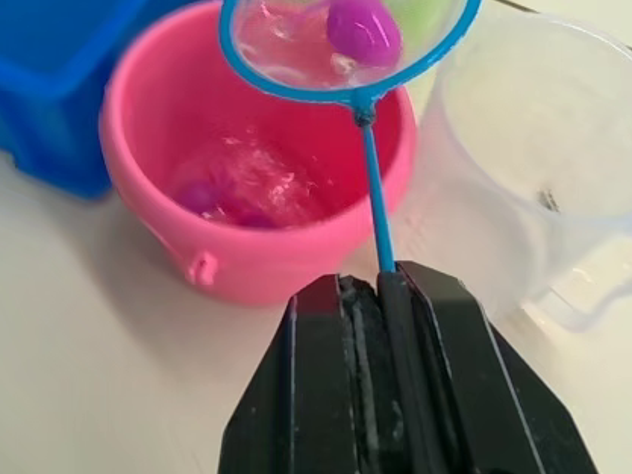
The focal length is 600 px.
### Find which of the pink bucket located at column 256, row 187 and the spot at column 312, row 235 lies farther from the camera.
the pink bucket located at column 256, row 187

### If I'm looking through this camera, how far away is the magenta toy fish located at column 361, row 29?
roughly 0.175 m

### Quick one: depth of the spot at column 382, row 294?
roughly 0.077 m

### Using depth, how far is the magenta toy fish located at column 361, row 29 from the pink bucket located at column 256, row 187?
roughly 0.103 m

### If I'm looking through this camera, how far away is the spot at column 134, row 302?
roughly 0.264 m

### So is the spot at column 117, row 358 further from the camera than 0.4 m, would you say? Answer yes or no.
no

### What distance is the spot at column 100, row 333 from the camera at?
roughly 0.258 m

